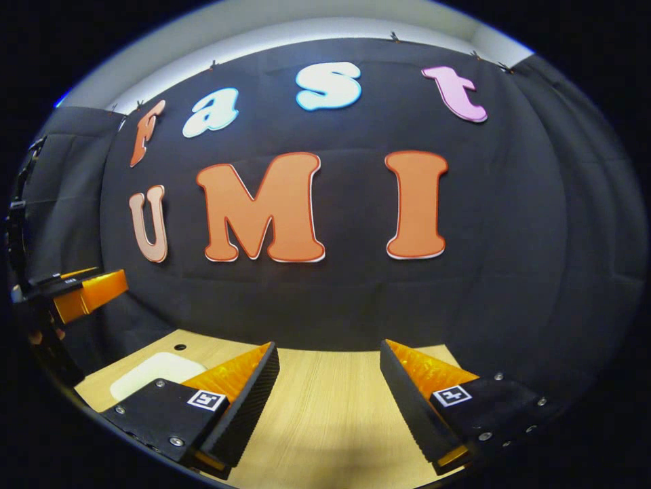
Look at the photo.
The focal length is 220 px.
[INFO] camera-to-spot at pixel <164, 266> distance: 63.6 cm.
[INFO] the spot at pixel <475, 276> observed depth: 53.7 cm.
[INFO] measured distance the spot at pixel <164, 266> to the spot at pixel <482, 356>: 119.8 cm.
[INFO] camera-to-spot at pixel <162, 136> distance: 54.0 cm.
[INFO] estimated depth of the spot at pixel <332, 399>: 41.8 cm.
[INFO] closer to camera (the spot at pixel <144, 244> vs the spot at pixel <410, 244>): The spot at pixel <410, 244>.
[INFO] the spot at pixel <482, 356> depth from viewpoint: 50.9 cm.
